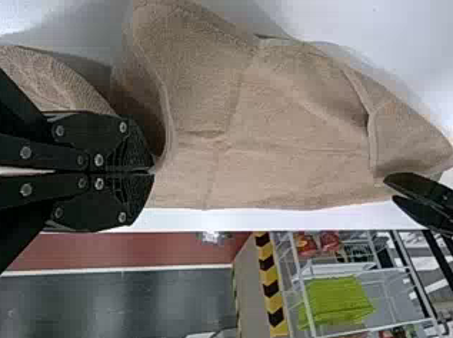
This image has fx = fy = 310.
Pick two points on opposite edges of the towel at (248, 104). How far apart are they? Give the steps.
Physical span ≈ 34.3 cm
Edge pixels: (112, 104), (406, 104)
Span in pixels = 406 - 112 = 294 px
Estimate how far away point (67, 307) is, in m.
3.31
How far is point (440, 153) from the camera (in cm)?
48.0
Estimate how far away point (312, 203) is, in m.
0.55
